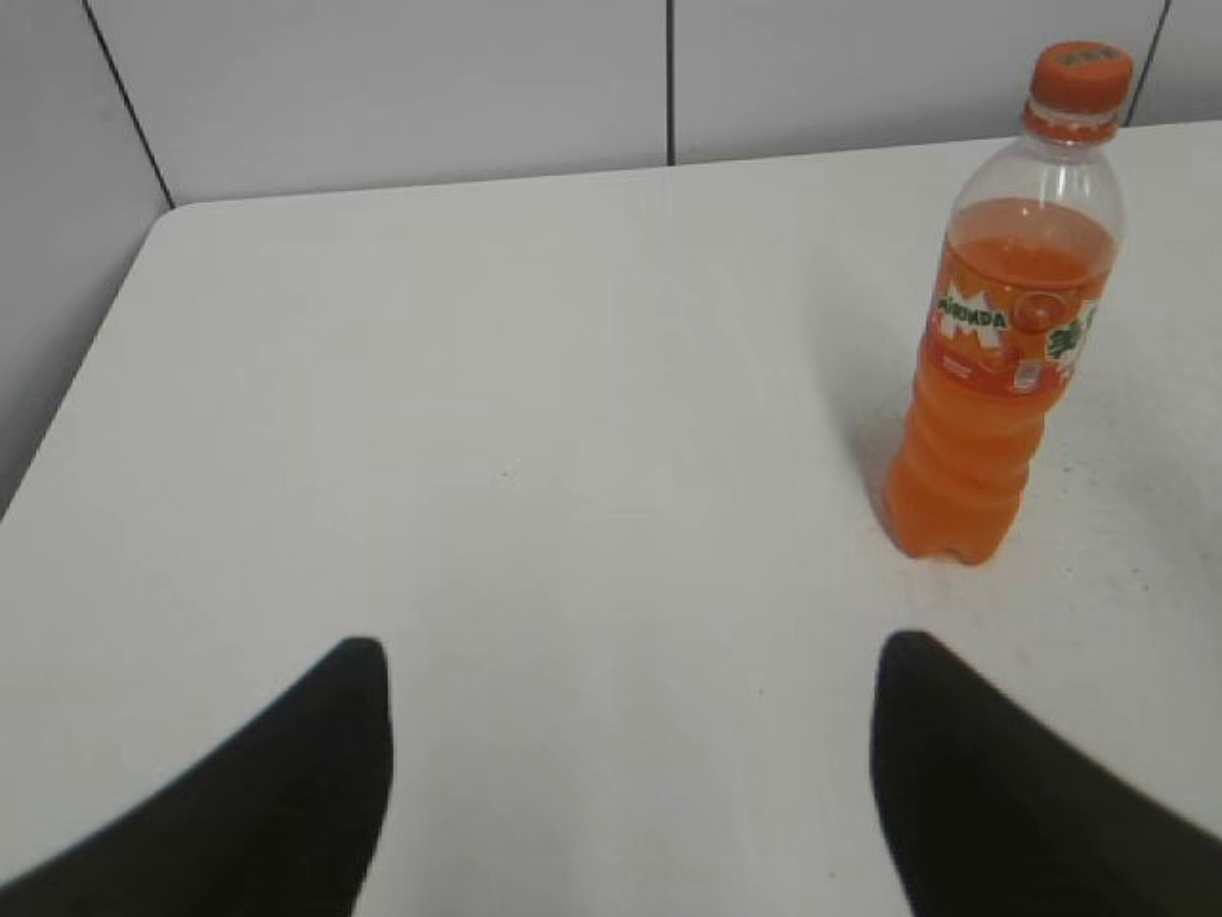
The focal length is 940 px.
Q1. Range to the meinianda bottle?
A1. 369 millimetres.

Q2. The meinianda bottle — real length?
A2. 228 millimetres.

